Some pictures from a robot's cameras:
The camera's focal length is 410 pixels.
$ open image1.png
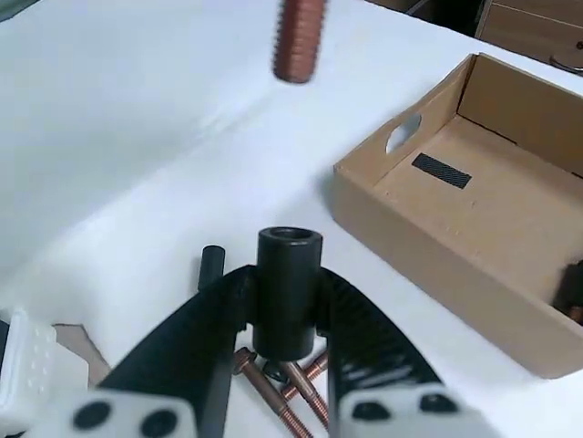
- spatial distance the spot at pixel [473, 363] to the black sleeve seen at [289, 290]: 19.5 cm
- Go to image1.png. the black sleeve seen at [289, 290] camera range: 12.6 cm
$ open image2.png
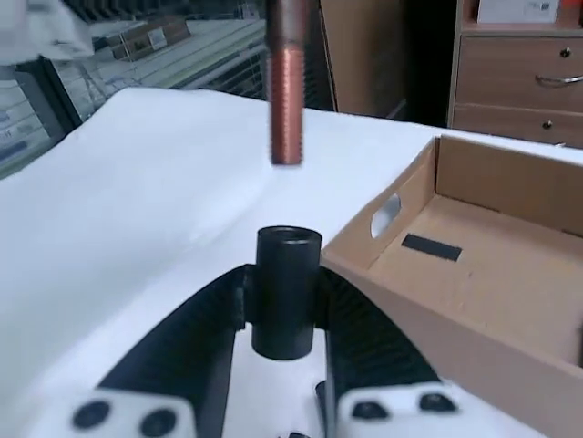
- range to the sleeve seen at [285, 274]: 12.7 cm
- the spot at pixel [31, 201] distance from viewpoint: 53.2 cm
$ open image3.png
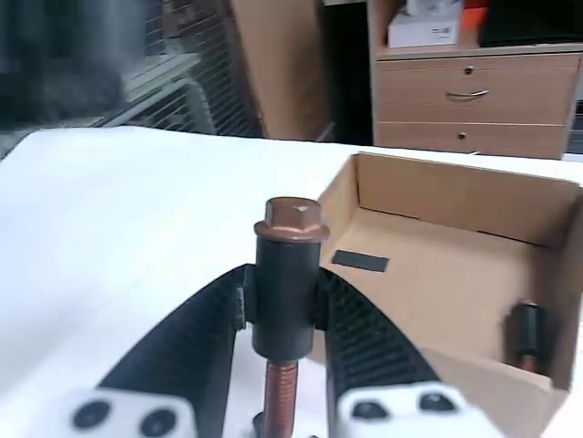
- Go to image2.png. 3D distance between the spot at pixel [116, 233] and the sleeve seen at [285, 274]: 37.7 cm
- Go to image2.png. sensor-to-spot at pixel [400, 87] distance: 174.5 cm
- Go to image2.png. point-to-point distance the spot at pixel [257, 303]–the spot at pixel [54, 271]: 36.3 cm
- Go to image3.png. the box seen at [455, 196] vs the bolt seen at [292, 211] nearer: the bolt
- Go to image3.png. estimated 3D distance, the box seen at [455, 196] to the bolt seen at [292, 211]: 29.5 cm
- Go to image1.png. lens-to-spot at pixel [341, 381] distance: 8.5 cm
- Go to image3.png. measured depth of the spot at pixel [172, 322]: 10.3 cm
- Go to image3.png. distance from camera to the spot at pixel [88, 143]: 70.9 cm
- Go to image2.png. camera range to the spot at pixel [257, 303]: 13.3 cm
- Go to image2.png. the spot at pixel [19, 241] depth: 46.4 cm
